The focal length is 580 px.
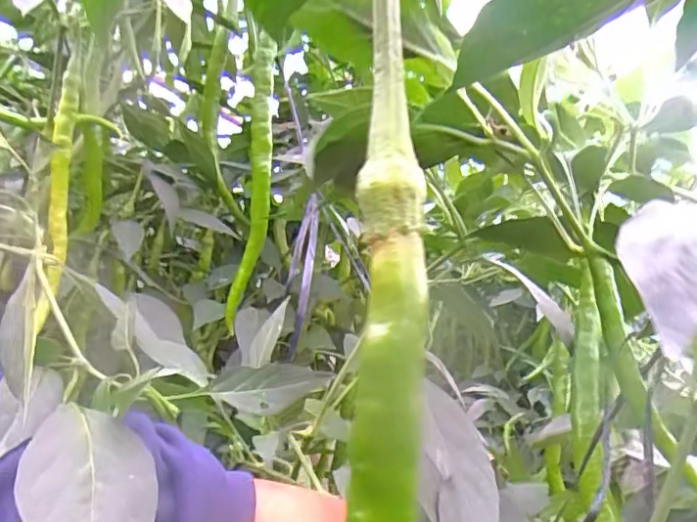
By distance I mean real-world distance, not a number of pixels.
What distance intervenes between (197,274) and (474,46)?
0.532 m

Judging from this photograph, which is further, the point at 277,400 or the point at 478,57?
the point at 277,400

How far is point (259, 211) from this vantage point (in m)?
0.471

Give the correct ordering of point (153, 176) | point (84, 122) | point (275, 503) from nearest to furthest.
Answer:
1. point (275, 503)
2. point (84, 122)
3. point (153, 176)

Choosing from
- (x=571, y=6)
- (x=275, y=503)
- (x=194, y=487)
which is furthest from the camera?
(x=275, y=503)

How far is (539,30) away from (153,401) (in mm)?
214

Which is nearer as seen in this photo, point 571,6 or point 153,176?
point 571,6

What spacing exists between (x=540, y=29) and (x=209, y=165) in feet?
1.648

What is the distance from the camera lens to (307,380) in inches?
11.84

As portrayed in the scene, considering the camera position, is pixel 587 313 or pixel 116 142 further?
pixel 116 142

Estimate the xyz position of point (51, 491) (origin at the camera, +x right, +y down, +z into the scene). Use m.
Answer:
(-0.091, 0.071, 0.179)

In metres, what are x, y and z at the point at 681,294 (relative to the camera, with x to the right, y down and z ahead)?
(0.088, 0.009, 0.153)

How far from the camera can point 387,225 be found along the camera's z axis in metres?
0.098

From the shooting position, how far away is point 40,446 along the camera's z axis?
0.193m

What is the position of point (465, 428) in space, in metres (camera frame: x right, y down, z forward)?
(0.057, 0.082, 0.283)

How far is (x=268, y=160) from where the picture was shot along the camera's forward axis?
0.474 meters

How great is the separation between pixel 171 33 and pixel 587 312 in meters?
0.340

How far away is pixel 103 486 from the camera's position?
7.30 inches

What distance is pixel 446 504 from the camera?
0.745ft

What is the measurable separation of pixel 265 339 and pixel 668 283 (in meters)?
0.218

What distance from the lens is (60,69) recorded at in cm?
39.1

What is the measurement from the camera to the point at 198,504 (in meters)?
0.226
